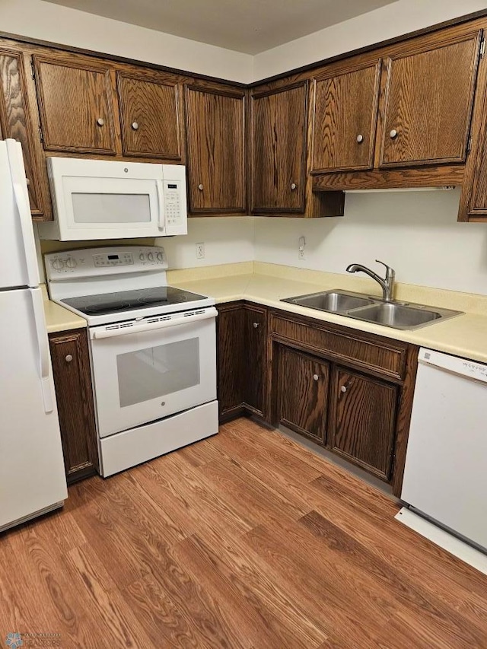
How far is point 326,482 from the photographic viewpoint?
225 cm

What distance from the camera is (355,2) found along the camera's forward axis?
7.30ft

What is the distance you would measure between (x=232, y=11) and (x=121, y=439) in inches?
94.1

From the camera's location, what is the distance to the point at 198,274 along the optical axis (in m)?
3.12

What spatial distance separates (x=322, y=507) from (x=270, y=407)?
29.0 inches

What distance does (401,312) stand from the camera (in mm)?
2387

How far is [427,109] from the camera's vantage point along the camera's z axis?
1.91 metres

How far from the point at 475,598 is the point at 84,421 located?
1.85m

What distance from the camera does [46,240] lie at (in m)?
2.41

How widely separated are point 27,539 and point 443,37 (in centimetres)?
280

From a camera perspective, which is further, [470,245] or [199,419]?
[199,419]

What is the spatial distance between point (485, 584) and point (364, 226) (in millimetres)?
1881

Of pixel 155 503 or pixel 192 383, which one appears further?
pixel 192 383

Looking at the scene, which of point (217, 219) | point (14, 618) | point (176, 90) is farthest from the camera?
point (217, 219)

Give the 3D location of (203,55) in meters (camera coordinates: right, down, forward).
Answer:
(-0.26, -1.78, 2.83)

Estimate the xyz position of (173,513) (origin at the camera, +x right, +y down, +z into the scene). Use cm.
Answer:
(-33, 90, 203)

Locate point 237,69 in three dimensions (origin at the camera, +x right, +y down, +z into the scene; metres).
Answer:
(-0.04, -1.80, 3.02)

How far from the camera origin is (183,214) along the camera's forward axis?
2562 mm

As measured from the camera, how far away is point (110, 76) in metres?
2.22

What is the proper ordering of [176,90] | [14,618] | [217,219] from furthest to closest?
[217,219] → [176,90] → [14,618]

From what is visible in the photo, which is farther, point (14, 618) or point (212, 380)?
point (212, 380)

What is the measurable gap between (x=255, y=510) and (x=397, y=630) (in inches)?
29.9

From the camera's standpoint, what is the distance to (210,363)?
2.57 meters
